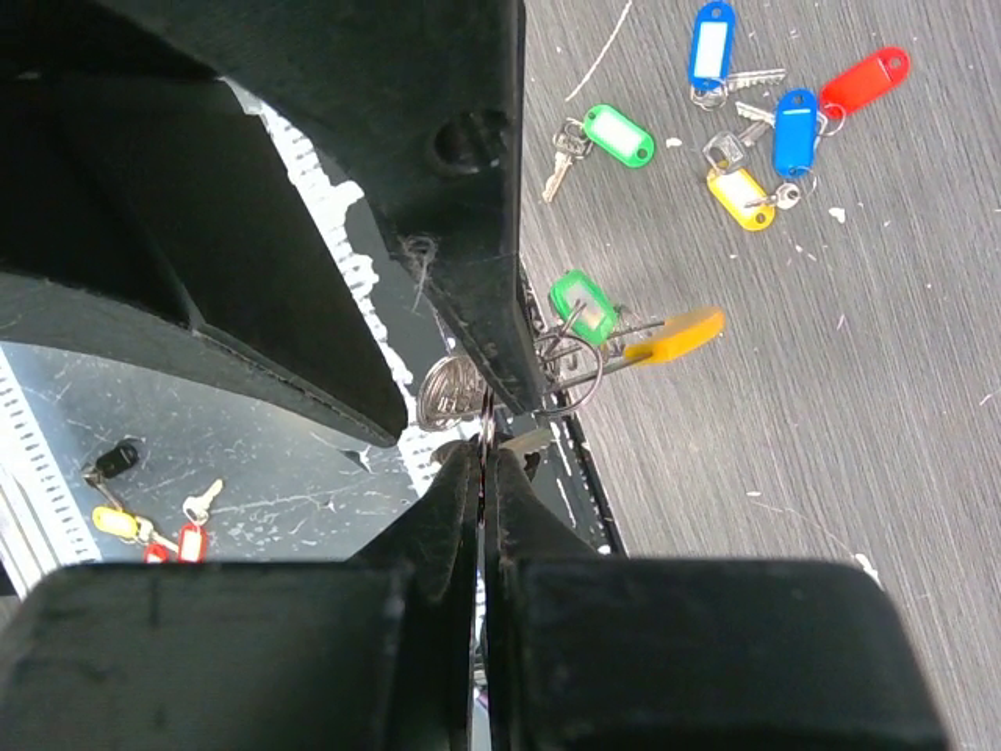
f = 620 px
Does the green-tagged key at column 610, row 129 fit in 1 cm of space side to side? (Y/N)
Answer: N.
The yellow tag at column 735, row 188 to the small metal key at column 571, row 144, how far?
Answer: My estimate is 10.4 cm.
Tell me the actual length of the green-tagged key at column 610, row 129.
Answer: around 4.8 cm
